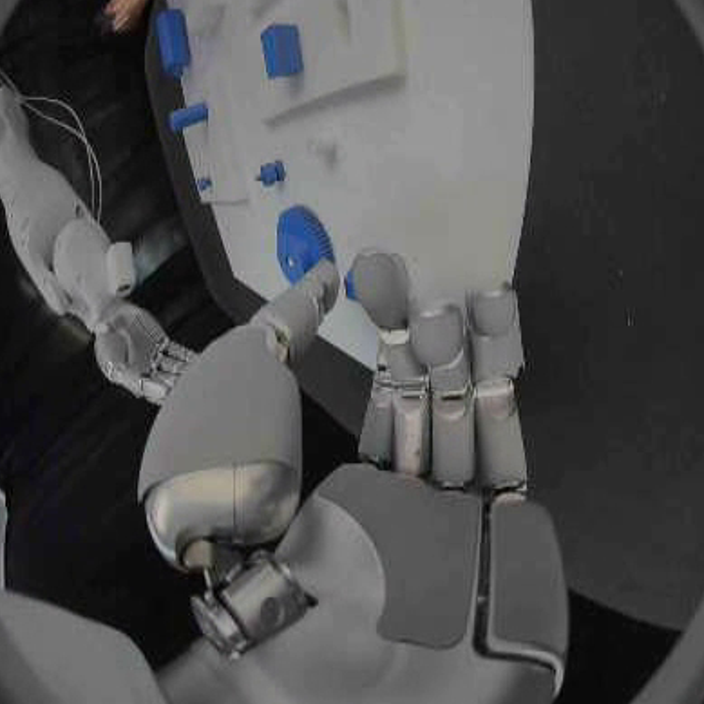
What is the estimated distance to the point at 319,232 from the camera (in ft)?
0.522

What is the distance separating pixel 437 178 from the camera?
0.095 m

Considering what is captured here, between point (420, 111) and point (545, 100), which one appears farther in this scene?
point (420, 111)

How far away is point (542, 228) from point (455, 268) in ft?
0.145

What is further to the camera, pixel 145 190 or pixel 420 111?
pixel 145 190

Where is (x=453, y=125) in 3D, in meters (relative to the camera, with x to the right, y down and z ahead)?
(0.041, -0.072, 0.077)

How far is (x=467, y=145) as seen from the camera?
78 millimetres

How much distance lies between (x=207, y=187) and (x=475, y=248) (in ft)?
0.951

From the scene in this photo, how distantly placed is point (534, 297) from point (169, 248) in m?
1.483

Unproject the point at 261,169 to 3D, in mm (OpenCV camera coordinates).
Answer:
(-67, -106, 153)

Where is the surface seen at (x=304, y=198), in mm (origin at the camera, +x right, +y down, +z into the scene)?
(-34, -88, 161)

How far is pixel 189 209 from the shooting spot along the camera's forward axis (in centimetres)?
45.2

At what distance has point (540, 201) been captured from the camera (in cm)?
7.3

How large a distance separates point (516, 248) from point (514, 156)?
0.031 metres

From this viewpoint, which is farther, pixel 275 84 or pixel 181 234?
pixel 181 234

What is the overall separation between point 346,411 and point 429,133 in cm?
27.5

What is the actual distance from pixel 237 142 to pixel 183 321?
128.9 cm

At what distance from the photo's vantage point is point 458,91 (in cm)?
6.8

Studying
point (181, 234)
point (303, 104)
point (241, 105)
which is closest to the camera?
point (303, 104)

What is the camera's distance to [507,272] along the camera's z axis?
0.310ft

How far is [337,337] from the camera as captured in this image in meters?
0.225

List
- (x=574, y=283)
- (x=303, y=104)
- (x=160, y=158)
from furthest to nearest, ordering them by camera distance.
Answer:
(x=160, y=158)
(x=303, y=104)
(x=574, y=283)

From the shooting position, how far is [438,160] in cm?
9.0
